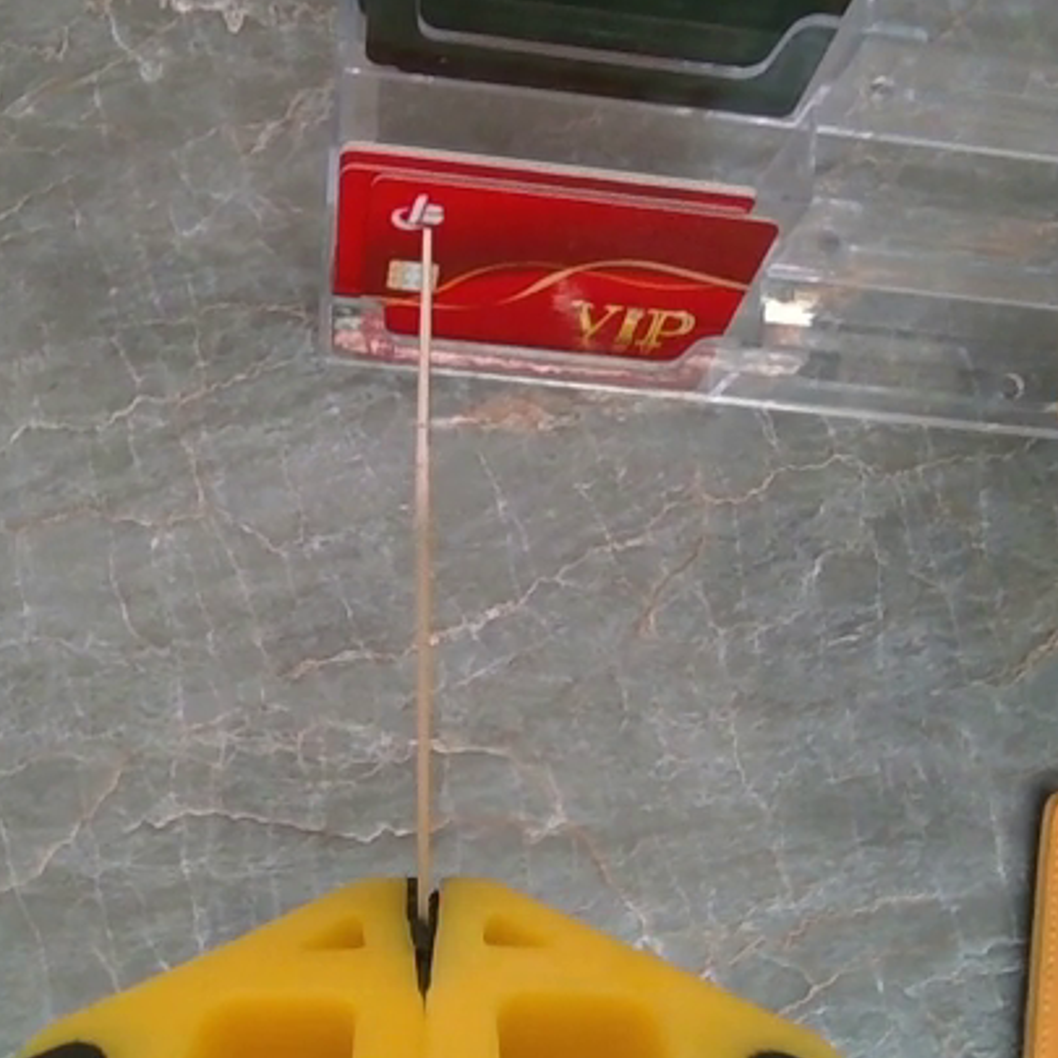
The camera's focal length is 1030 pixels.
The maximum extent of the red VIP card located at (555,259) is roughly 9 cm.
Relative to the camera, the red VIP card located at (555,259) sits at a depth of 22 cm.
